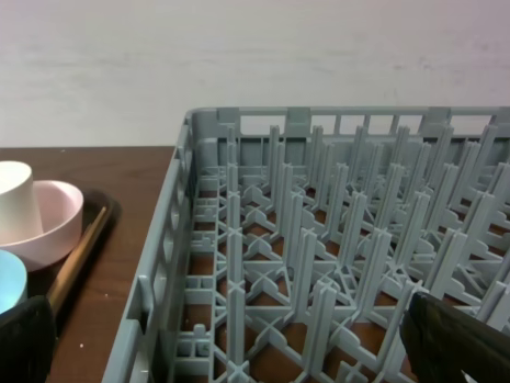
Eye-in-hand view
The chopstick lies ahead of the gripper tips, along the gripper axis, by 19.8cm.
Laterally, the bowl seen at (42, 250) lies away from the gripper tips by 16.8cm left.
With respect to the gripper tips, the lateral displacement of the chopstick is 14.2cm left.
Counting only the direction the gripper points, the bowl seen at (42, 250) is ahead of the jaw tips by 20.4cm.
